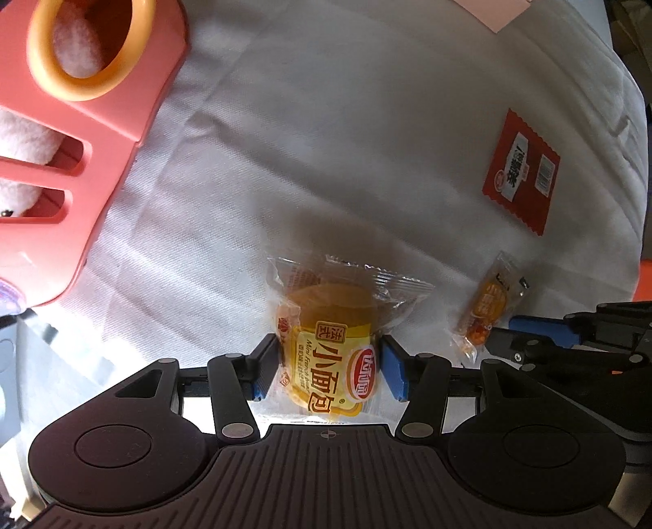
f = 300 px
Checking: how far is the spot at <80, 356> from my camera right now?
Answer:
Roughly 144 millimetres.
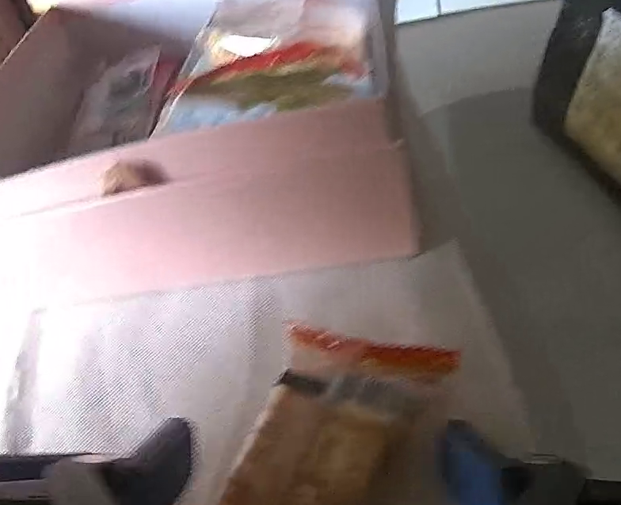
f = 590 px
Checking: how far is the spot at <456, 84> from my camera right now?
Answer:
Roughly 1232 millimetres.
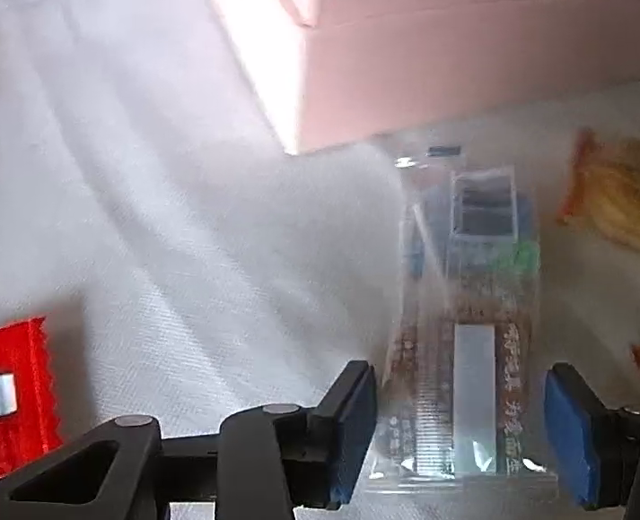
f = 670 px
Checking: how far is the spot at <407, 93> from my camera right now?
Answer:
Roughly 217 millimetres.
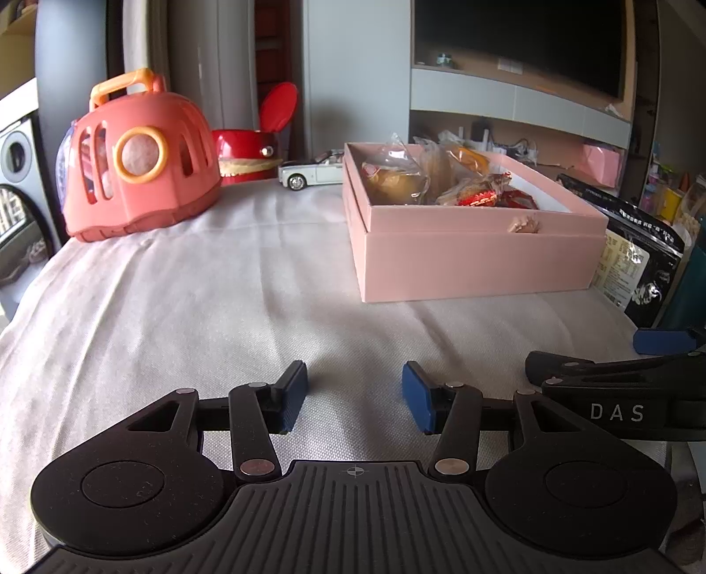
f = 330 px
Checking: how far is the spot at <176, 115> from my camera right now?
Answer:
Roughly 270 millimetres.
